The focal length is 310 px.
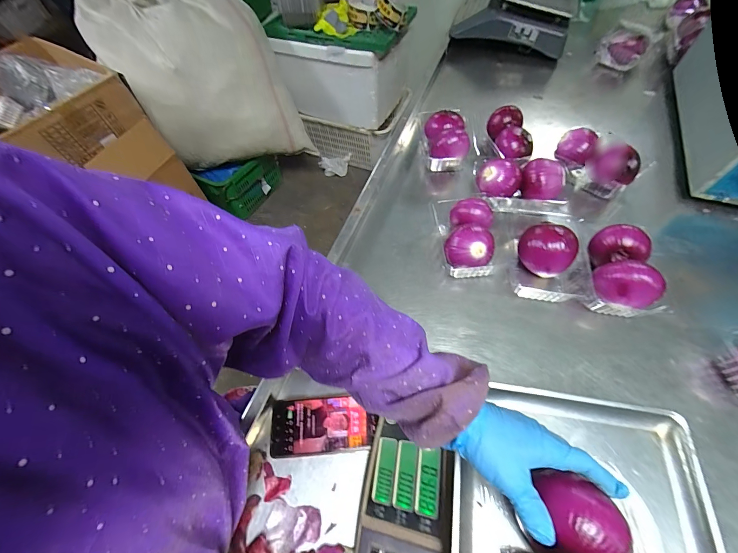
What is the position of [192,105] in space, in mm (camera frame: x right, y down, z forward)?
(-689, -666, 1219)

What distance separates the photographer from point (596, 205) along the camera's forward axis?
679 mm

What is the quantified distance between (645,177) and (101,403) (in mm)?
965

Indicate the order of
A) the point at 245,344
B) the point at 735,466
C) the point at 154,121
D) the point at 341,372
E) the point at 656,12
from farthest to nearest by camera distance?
the point at 154,121 → the point at 656,12 → the point at 735,466 → the point at 341,372 → the point at 245,344

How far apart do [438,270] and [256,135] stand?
1147 mm

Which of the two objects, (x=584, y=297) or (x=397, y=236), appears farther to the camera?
(x=397, y=236)

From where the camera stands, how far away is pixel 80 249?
0.15 meters

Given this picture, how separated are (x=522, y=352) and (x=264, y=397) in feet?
1.36

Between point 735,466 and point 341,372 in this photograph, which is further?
point 735,466

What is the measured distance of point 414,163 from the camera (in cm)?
76.3

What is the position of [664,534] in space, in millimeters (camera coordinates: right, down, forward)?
(295, 258, 312)

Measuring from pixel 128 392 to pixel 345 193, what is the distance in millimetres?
1569

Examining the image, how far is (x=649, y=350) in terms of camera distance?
505mm

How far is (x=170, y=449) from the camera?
20.4 centimetres

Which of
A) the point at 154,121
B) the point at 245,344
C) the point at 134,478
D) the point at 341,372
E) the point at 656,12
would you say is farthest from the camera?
the point at 154,121

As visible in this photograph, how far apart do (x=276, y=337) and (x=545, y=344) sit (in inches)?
17.86

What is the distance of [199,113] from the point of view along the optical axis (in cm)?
124.4

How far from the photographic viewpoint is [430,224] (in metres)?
0.66

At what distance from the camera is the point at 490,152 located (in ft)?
2.36

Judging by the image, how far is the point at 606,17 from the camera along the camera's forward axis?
3.879 feet

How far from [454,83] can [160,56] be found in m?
1.11

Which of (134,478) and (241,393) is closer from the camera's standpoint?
(134,478)

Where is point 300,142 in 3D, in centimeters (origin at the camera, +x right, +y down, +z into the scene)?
(-32.8, -64.0, 149.1)
